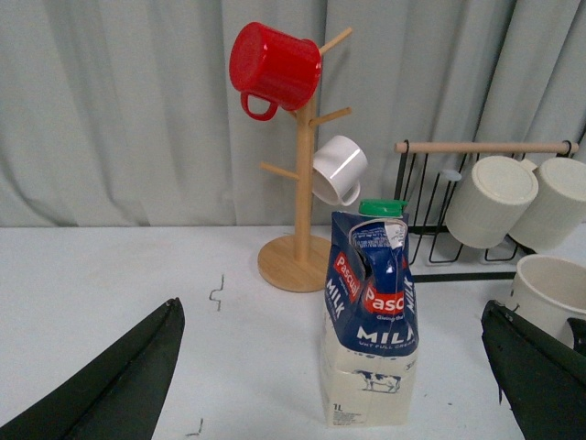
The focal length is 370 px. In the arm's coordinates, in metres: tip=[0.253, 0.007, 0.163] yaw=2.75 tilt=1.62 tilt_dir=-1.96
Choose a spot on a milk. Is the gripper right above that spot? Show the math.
Milk: at (368, 368)
Where the gripper would land: below the picture
Offset right in the picture ≈ 0.054 m
Offset up in the picture ≈ 0.113 m
Picture right, in the arm's axes = (cos(yaw), sin(yaw)) = (cos(2.75), sin(2.75)) = (-0.924, 0.382)
Picture up, in the arm's axes = (-sin(yaw), cos(yaw)) = (-0.382, -0.924)
Move = offset right × picture right + offset up × picture up = 0.054 × (-0.924, 0.382) + 0.113 × (-0.382, -0.924) = (-0.093, -0.084) m
Target = tip + move = (0.253, 0.007) + (-0.093, -0.084) = (0.160, -0.077) m
Length of the move = √((-0.093)² + (-0.084)²) = 0.125 m
Lined up (within 0.02 m)? 0.125 ≥ 0.02, so no
